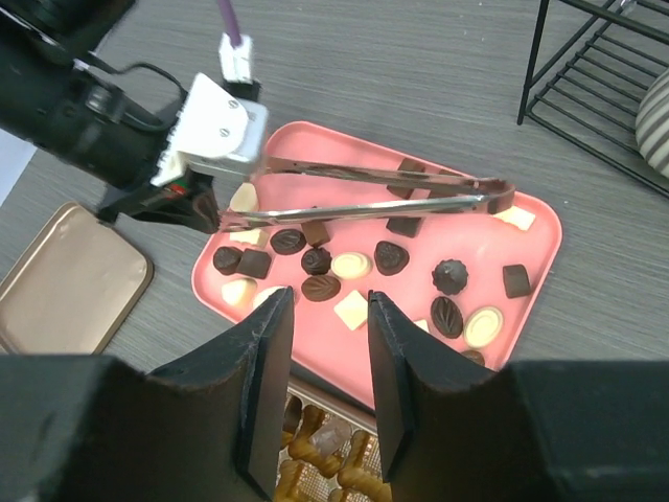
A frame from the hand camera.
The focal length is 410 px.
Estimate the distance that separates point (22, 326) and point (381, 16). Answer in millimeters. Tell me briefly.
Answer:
Around 565 millimetres, point to point.
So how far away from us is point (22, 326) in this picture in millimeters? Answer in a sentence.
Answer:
That's 489 millimetres.
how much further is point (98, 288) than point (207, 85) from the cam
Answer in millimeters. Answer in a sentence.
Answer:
It's 248 millimetres farther away.
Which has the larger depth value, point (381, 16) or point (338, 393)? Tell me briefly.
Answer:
Probably point (381, 16).
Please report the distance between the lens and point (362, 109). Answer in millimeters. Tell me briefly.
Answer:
Depth: 441 millimetres.
